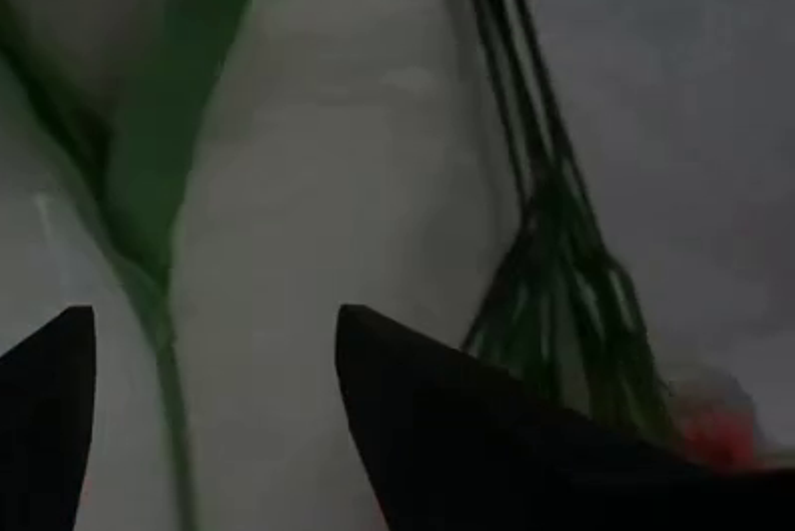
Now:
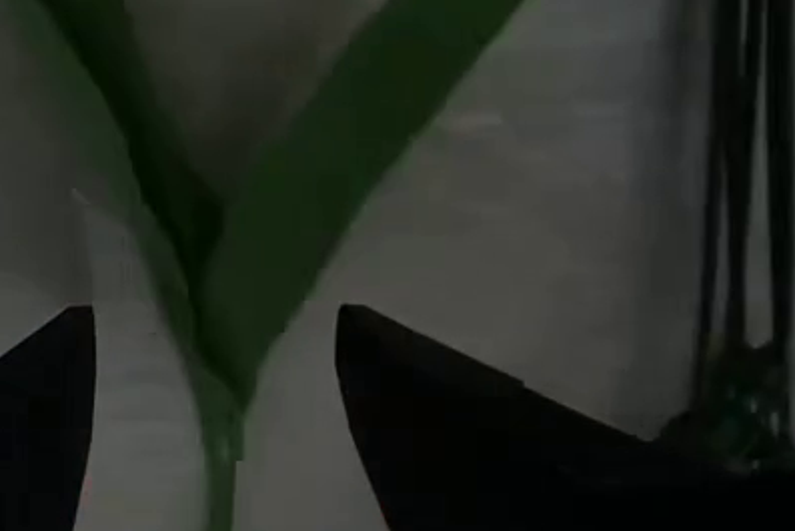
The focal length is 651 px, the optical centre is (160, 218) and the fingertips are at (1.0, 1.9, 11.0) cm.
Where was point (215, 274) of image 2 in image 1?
[114, 181]
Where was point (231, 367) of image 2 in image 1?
[145, 258]
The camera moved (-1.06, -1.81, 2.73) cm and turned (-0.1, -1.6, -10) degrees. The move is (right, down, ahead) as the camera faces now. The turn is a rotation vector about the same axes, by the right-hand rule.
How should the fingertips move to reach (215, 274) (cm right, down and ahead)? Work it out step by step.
Same point in image 1: (114, 181)
Lens distortion: small
Without the rotation = (114, 181) rotated by (0.1, 1.6, 10) degrees = (139, 174)
Parallax in y = 174 − 274 = -100 px
Pixels from centre = 174 − 218 = -44 px
Depth = (focal length × move down − pixels from centre × move ahead) / parallax = (651 × (-1.81) − (-44) × 2.73) / (-100) = (-1178.31 − (-120.12)) / (-100) = -1058.19 / (-100) = 10.6 cm
Right of the camera = (x − centre x) × depth / focal length = (215 − 160) × 10.6 / 651 = 0.9 cm
Down from the camera = (y − centre y) × depth / focal length = (274 − 218) × 10.6 / 651 = 0.9 cm
From the fingertips = (right, down, depth) − fingertips = (0.9, 0.9, 10.6) − (1.0, 1.9, 11.0) = (-0.1, -1.0, -0.4) cm
If I closed now, would that point be between the fingertips? maybe
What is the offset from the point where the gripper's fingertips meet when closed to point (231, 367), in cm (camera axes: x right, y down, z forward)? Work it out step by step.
Same point in image 1: (145, 258)
Lens distortion: small
Without the rotation = (145, 258) rotated by (0.1, 1.6, 10) degrees = (156, 255)
Parallax in y = 255 − 367 = -112 px
Pixels from centre = 255 − 218 = 37 px
Depth = (focal length × move down − pixels from centre × move ahead) / parallax = (651 × (-1.81) − 37 × 2.73) / (-112) = (-1178.31 − 101.01) / (-112) = -1279.32 / (-112) = 11.4 cm
Right of the camera = (x − centre x) × depth / focal length = (231 − 160) × 11.4 / 651 = 1.2 cm
Down from the camera = (y − centre y) × depth / focal length = (367 − 218) × 11.4 / 651 = 2.6 cm
From the fingertips = (right, down, depth) − fingertips = (1.2, 2.6, 11.4) − (1.0, 1.9, 11.0) = (0.2, 0.7, 0.4) cm
If I closed now, would that point be between the fingertips? yes
